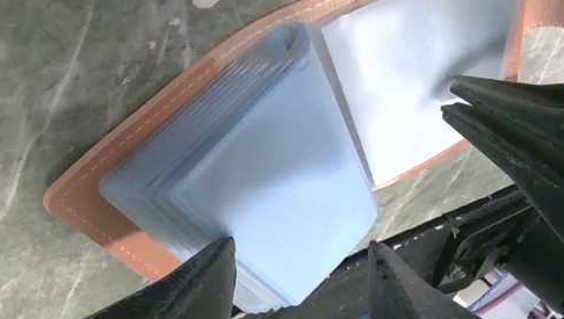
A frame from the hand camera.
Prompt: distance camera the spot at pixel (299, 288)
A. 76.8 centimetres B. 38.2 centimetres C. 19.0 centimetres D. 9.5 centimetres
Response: C. 19.0 centimetres

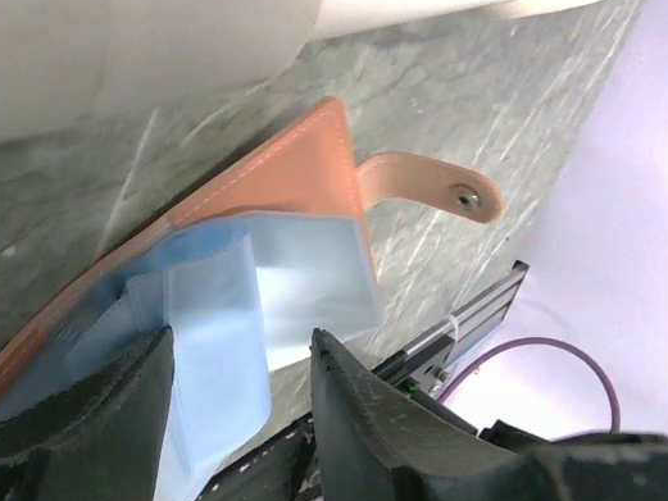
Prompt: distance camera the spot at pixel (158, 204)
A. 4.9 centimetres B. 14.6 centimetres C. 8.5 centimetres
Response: B. 14.6 centimetres

